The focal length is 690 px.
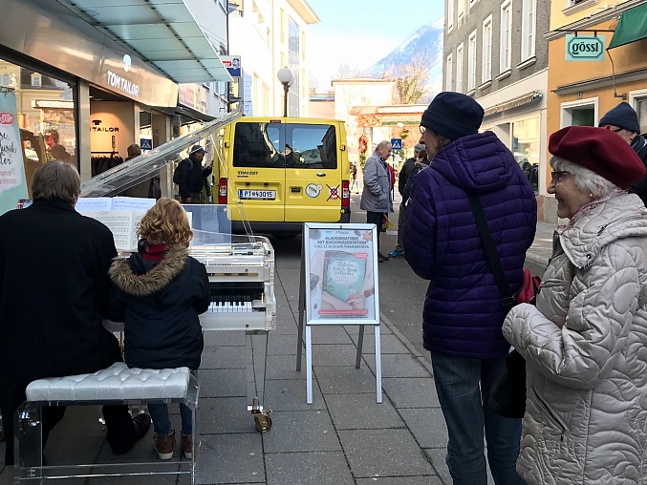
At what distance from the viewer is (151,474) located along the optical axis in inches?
138

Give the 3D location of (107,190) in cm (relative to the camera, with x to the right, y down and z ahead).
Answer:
(-142, -34, 455)

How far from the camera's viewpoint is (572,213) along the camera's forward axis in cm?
212

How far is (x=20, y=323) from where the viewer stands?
3.25 meters

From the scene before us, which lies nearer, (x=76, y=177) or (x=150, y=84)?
(x=76, y=177)

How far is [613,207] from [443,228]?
673 mm

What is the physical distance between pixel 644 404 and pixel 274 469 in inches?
83.1

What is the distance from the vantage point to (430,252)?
257 centimetres

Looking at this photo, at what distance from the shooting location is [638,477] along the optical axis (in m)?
2.03

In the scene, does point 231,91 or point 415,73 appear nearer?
point 231,91

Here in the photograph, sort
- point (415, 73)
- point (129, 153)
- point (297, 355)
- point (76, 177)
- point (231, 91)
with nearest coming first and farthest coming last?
point (76, 177), point (297, 355), point (129, 153), point (231, 91), point (415, 73)

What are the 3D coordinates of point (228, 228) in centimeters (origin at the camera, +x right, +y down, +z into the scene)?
(-63, -9, 456)

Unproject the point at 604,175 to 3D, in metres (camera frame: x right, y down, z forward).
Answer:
(0.83, -0.20, 2.03)

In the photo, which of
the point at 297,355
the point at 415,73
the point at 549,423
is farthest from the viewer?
the point at 415,73

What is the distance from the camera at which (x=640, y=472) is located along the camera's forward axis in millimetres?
2032

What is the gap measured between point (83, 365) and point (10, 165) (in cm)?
409

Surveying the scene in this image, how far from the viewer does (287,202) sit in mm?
10609

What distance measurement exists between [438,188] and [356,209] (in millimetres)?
18968

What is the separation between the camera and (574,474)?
1.99m

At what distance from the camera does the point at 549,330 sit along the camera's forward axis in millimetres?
1997

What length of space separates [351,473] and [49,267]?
1812 millimetres

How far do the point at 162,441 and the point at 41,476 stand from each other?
63cm

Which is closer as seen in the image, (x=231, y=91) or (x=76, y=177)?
(x=76, y=177)
